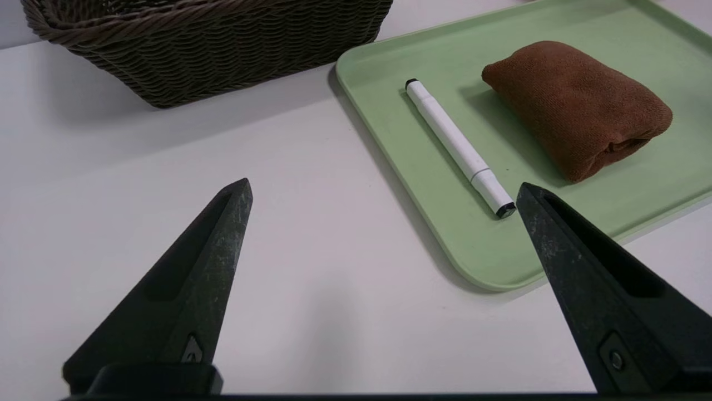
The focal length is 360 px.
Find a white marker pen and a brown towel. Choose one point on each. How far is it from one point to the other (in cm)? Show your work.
White marker pen: pixel (473, 166), depth: about 27.0 cm
Brown towel: pixel (592, 115), depth: about 25.5 cm
Difference in the image plane: about 8.8 cm
Depth difference = 27.0 - 25.5 = 1.5 cm
Total distance = sqrt(difference in the image plane^2 + depth difference^2) = sqrt(8.8^2 + 1.5^2) = 8.9 cm
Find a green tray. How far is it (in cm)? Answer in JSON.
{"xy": [624, 31], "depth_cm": 39.0}
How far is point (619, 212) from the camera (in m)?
0.266
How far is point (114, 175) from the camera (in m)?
0.286
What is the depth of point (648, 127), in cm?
25.6
